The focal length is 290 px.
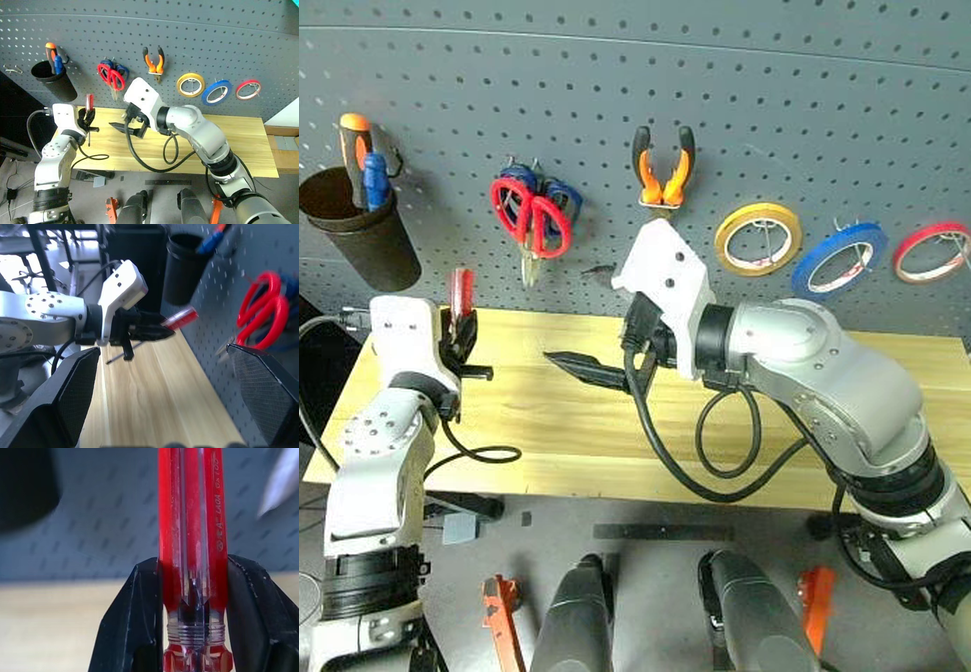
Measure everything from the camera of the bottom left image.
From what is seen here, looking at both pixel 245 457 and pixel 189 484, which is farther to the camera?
pixel 245 457

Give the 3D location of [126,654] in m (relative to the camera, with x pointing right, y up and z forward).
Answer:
(-0.005, -0.020, 0.063)

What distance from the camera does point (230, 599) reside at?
9.5 cm

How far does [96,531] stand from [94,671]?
22.5 cm

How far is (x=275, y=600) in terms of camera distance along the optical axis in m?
0.072

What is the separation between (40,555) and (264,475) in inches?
9.38

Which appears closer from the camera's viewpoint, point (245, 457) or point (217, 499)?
point (217, 499)

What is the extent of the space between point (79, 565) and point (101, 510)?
9.1 centimetres

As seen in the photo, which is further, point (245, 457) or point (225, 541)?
point (245, 457)

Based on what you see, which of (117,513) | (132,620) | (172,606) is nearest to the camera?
(132,620)

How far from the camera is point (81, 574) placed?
33.5 cm

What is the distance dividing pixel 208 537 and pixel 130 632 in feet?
0.146

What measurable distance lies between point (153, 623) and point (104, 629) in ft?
0.040

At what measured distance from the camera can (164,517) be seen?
102 millimetres

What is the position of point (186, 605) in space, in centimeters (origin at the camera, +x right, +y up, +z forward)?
(1.2, -1.5, 9.6)

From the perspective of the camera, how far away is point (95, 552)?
303mm

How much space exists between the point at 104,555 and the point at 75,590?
0.061 m

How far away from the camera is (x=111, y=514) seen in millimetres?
258

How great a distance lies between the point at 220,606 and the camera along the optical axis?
96 mm

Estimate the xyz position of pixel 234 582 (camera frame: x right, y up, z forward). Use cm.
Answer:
(2.7, -0.7, 9.1)

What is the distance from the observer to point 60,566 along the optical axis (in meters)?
0.330

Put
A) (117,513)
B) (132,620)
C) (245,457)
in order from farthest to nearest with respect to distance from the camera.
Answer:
1. (117,513)
2. (245,457)
3. (132,620)

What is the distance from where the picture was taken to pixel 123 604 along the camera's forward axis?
7.6 centimetres
